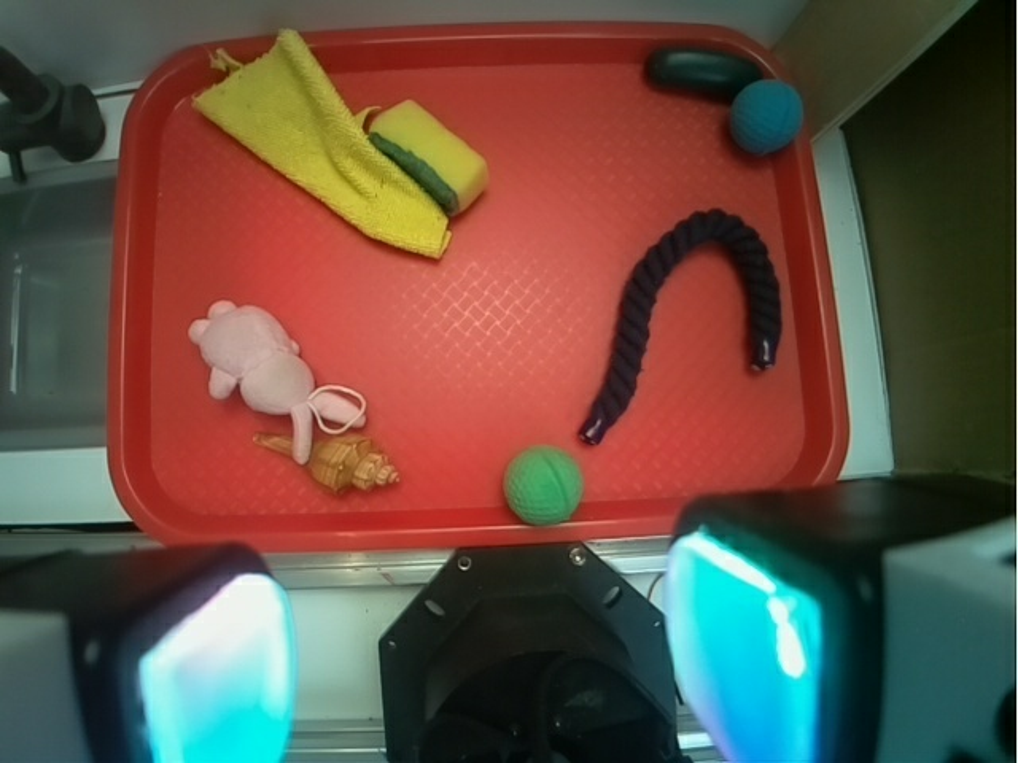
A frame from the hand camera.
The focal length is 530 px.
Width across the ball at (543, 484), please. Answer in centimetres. 4.1
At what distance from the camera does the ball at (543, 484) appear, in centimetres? 26.7
